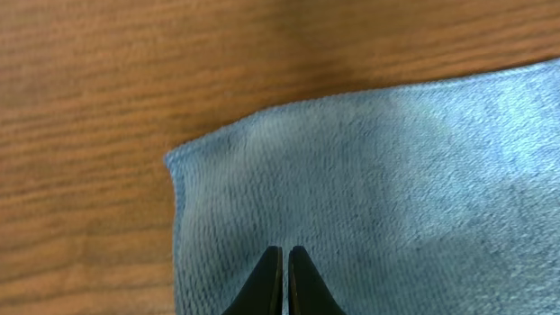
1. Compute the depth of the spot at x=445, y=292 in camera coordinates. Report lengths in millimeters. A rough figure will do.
Relative to the camera, the spot at x=445, y=292 sits at a depth of 105mm.
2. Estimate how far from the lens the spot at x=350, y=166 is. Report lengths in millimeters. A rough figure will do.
Relative to the camera, the spot at x=350, y=166 sits at a depth of 113mm.
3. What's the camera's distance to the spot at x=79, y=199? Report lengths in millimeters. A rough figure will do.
Measured from the camera, the spot at x=79, y=199 is 119mm away.
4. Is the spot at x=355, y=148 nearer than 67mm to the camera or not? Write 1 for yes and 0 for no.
0
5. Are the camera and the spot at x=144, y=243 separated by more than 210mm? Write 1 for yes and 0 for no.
0
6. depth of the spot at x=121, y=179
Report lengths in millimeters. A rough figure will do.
From where the picture was taken, the spot at x=121, y=179 is about 119mm away.
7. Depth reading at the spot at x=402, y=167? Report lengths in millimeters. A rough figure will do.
From the lens, the spot at x=402, y=167 is about 112mm away.
